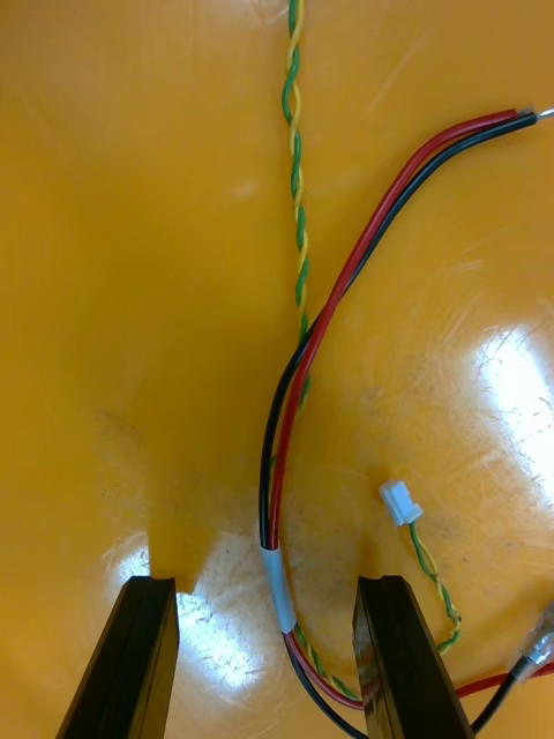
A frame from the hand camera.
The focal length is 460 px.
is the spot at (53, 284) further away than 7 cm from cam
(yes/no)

Yes.

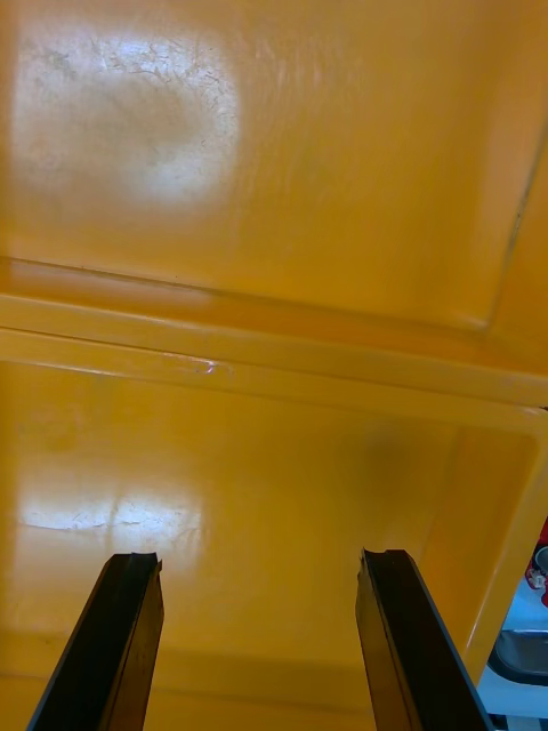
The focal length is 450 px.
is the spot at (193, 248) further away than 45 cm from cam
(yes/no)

No.

